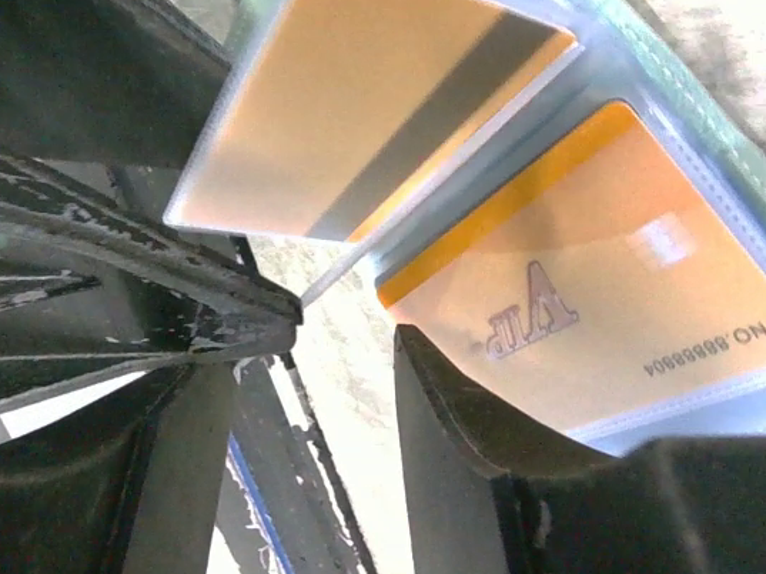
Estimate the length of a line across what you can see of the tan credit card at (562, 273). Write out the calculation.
Actual size ≈ 5.9 cm
Opposite edges: (497, 192), (664, 400)
Apparent size = sqrt((664 - 497)^2 + (400 - 192)^2) = 267 px
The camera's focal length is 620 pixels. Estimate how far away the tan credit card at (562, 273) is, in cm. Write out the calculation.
Depth = focal length * actual size / apparent size = 620 * 5.9 / 267 = 13.7 cm
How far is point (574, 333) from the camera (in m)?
0.14
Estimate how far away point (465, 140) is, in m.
0.14
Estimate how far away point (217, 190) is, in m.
0.12
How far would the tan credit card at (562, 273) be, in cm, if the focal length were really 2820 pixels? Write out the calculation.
Depth = focal length * actual size / apparent size = 2820 * 5.9 / 267 = 62.3 cm
